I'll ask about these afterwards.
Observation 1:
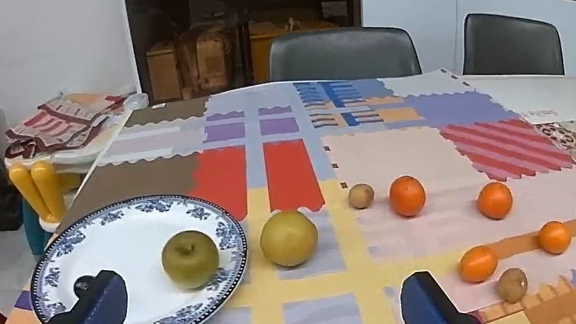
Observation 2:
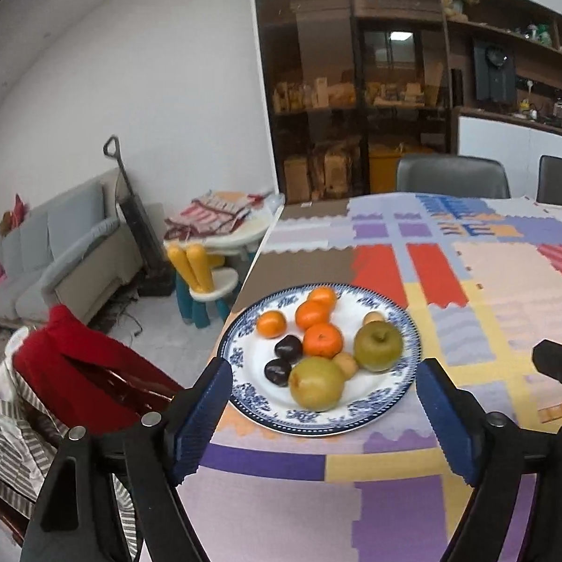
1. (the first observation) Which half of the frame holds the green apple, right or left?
Left.
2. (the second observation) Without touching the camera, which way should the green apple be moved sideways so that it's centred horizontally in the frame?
Left.
